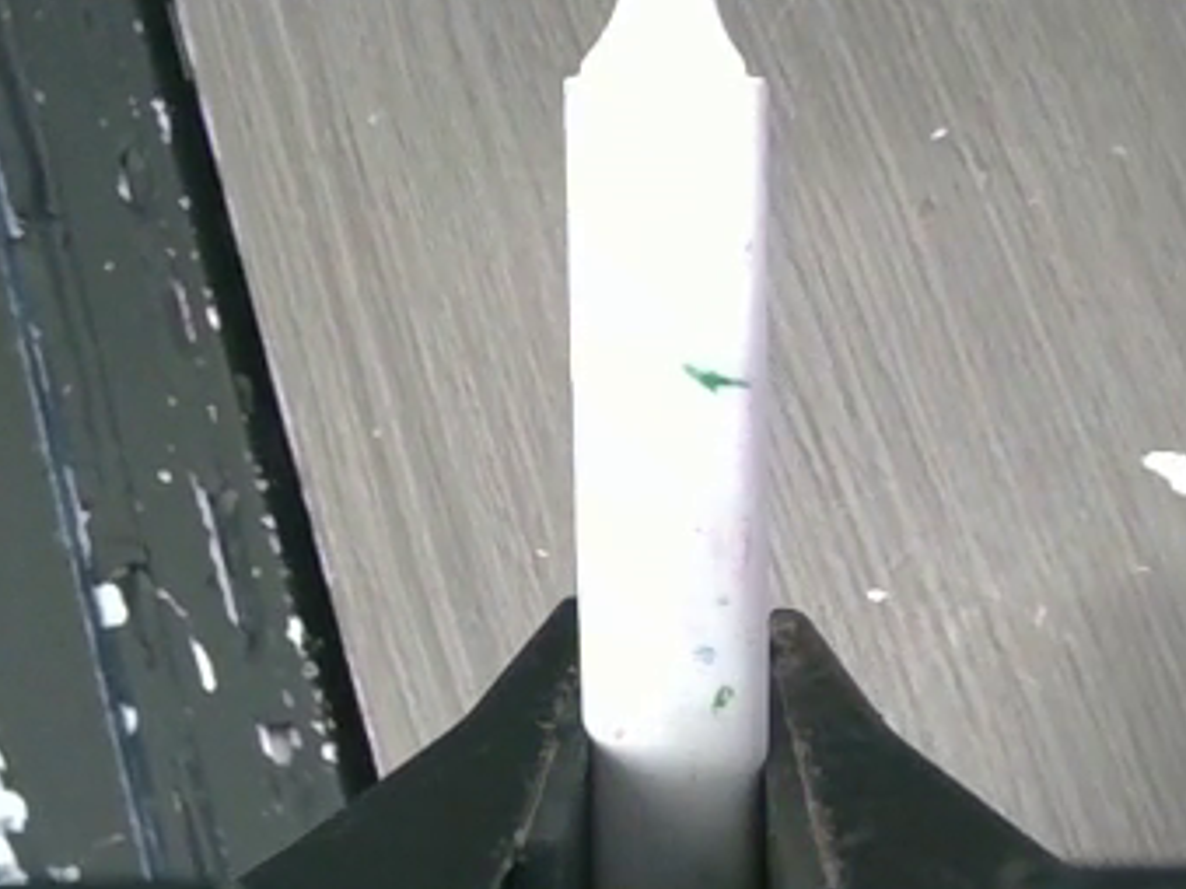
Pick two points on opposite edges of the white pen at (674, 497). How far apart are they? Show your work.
True size ≈ 1.2 cm
Opposite edges: (575, 497), (760, 497)
Apparent size = 760 - 575 = 185 px
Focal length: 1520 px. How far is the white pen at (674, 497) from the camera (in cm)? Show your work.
Distance = focal length * true size / apparent size = 1520 * 1.2 / 185 = 9.9 cm
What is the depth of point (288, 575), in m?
0.366
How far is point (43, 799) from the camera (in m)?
0.388
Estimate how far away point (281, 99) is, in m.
0.378
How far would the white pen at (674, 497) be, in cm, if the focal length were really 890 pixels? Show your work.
Distance = focal length * true size / apparent size = 890 * 1.2 / 185 = 5.8 cm
